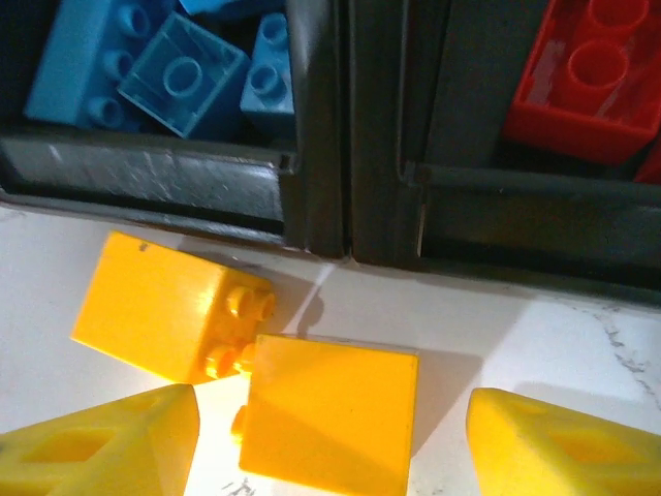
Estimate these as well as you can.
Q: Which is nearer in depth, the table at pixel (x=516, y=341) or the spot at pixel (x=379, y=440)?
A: The spot at pixel (x=379, y=440) is closest.
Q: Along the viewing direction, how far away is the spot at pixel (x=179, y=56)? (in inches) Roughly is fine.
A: 5 in from the camera.
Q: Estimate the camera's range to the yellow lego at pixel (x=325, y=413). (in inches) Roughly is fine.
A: Maybe 4 in.
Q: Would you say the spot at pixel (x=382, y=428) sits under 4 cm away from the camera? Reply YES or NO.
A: NO
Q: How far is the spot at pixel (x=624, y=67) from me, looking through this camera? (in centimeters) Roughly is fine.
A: 9 cm from the camera.
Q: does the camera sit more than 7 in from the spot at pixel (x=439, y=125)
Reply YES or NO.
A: NO
